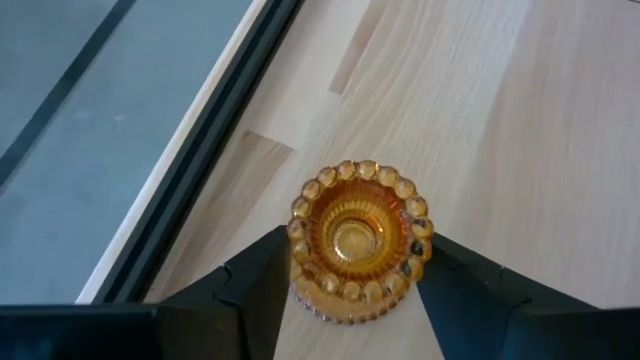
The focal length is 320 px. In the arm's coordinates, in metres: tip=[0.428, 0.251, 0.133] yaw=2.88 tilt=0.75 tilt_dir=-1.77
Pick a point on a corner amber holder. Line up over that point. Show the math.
Corner amber holder: at (361, 225)
Spot straight below the gripper: (352, 239)
Error right in the image ~ 0.002 m
Error up in the image ~ 0.000 m
Image right, in the arm's axes = (cos(yaw), sin(yaw)) = (cos(2.88), sin(2.88)) = (-0.966, 0.259)
Image up, in the arm's axes = (-sin(yaw), cos(yaw)) = (-0.259, -0.966)
Move = error right * image right + error up * image up = 0.002 * (-0.966, 0.259) + 0.000 * (-0.259, -0.966) = (-0.002, 0.001) m
Target = tip + move = (0.428, 0.251) + (-0.002, 0.001) = (0.426, 0.252) m
Distance to move = sqrt((-0.002)**2 + 0.001**2) = 0.002 m
Lined up already (within 0.02 m)? 0.002 < 0.02, so yes
